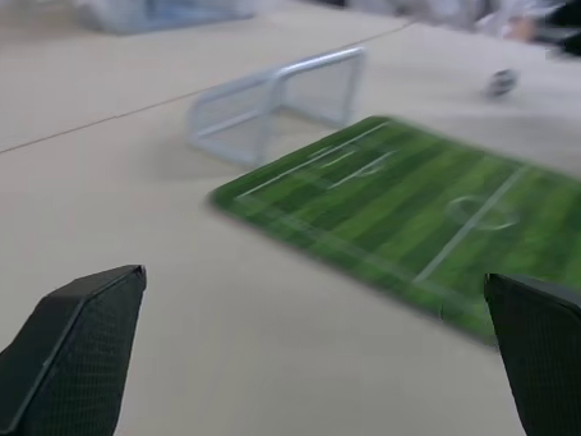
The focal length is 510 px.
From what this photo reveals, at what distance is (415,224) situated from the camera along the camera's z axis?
25.7cm

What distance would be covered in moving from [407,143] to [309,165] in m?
0.084

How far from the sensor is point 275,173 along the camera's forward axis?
0.955 ft

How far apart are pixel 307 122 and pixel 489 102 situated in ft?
0.590

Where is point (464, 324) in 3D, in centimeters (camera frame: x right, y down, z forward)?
(6.8, 4.2, 19.6)

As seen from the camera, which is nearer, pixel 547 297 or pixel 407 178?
pixel 547 297

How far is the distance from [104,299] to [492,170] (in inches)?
11.54

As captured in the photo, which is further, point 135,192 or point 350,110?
point 350,110

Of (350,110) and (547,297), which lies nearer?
(547,297)

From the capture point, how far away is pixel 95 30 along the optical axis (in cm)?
57.0

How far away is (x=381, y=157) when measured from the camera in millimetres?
324

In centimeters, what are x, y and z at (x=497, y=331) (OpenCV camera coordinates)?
(4.0, 2.2, 9.6)

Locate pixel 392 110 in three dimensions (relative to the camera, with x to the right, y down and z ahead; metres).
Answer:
(0.081, -0.085, 0.408)

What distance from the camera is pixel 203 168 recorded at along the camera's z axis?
0.295 m

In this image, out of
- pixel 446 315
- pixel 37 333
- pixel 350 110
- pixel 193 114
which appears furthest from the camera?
pixel 350 110

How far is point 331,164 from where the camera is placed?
1.013ft

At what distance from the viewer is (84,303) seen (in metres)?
0.072

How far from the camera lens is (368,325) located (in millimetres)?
193

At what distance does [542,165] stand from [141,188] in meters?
0.258

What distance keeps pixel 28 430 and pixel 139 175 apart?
0.238 m

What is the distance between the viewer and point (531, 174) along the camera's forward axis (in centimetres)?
32.2

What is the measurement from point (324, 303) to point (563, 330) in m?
0.132

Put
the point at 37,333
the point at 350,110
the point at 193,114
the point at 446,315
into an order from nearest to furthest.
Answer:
the point at 37,333, the point at 446,315, the point at 193,114, the point at 350,110
